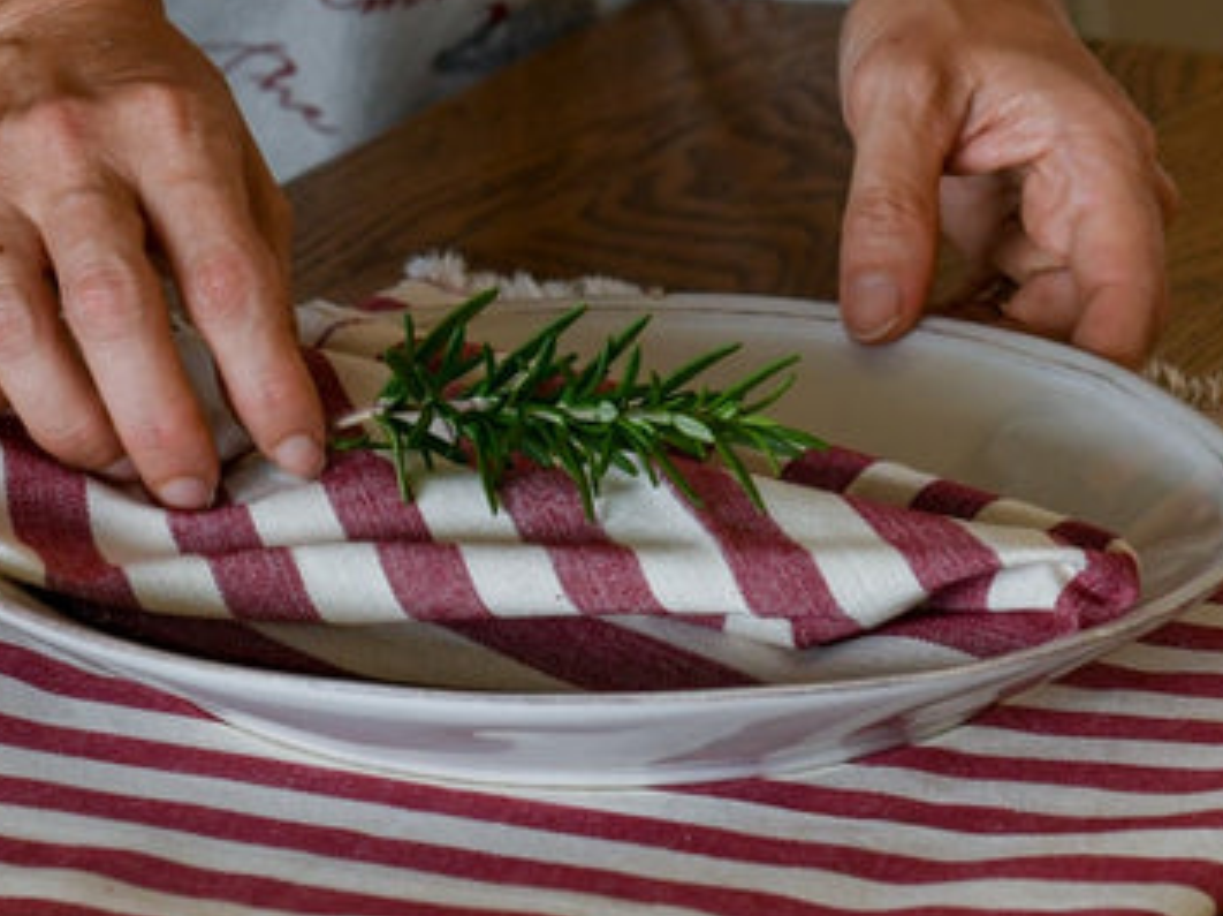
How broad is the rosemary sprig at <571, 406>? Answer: 3 cm
